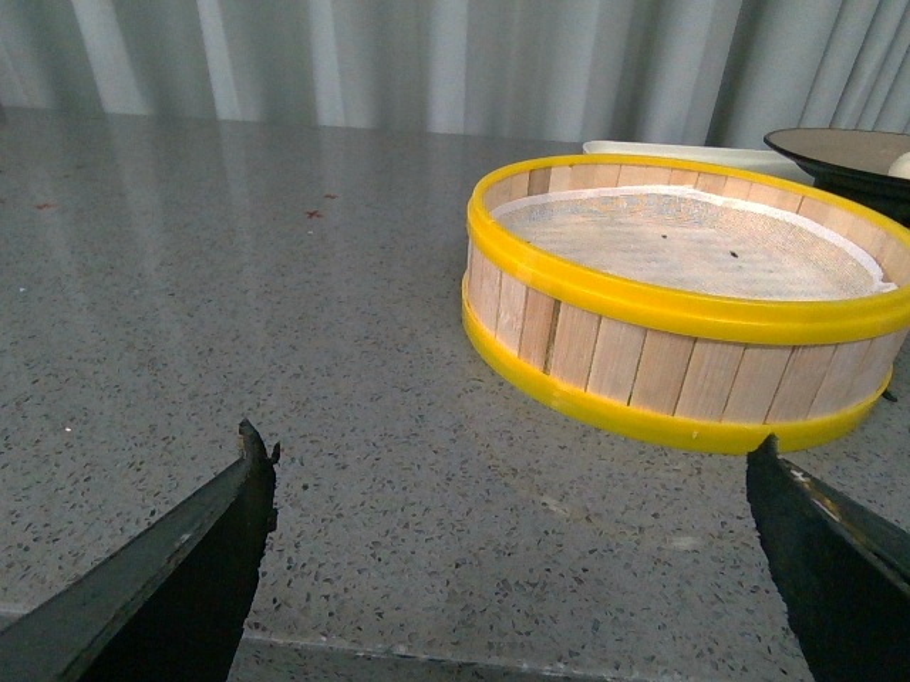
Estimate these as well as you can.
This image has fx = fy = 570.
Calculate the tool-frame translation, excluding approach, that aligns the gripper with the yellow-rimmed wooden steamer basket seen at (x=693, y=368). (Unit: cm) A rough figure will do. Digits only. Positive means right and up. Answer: [+8, -4]
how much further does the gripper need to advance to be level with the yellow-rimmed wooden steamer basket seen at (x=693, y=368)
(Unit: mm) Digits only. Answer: 99
